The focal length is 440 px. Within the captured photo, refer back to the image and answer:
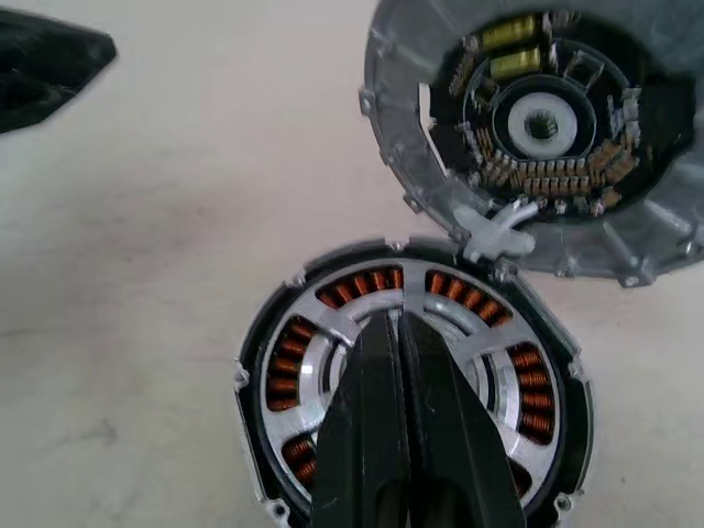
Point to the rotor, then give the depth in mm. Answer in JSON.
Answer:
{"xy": [414, 288], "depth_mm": 132}

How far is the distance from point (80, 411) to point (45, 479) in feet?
0.065

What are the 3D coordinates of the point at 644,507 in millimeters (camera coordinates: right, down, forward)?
(82, 68, 118)

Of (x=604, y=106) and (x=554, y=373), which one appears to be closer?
(x=604, y=106)

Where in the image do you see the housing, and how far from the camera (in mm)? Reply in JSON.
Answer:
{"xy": [276, 484], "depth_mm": 101}

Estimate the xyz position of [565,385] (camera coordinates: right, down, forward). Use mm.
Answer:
(58, 33, 114)

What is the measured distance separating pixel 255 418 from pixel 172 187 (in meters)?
0.136

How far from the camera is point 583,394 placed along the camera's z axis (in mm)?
109

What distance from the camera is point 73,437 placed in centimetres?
13.2

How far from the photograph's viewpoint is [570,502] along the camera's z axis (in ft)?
0.307

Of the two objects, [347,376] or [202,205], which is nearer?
[347,376]

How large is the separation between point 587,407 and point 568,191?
0.054 m

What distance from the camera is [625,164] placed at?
96 mm

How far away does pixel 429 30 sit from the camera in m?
0.098

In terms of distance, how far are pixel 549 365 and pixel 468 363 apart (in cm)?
2.2

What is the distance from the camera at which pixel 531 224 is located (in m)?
0.119

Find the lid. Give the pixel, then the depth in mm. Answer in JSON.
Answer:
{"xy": [616, 220], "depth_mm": 104}

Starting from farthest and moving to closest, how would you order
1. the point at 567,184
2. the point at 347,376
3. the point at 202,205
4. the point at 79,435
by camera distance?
the point at 202,205 → the point at 79,435 → the point at 567,184 → the point at 347,376

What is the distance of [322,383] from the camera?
0.117m

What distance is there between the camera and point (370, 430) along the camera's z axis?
65 mm
